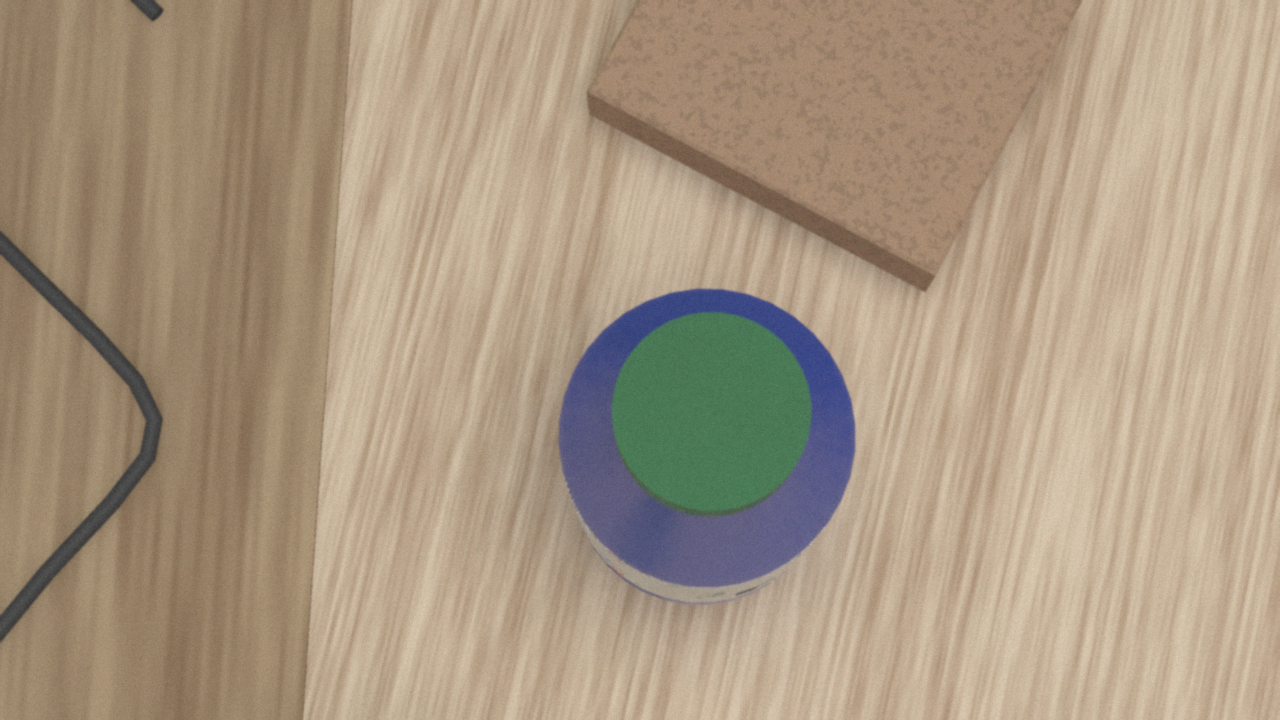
* **depth reading for the bottle located at (705,444):** 42.4 cm
* **depth reading for point (334,431):** 54.6 cm
* **point (830,184) distance from lens:** 52.9 cm
* **point (658,598) camera range:** 54.2 cm
* **depth of point (822,28):** 53.3 cm
* **viewer distance to point (1019,117):** 53.1 cm
* **point (975,575) camera range:** 54.2 cm
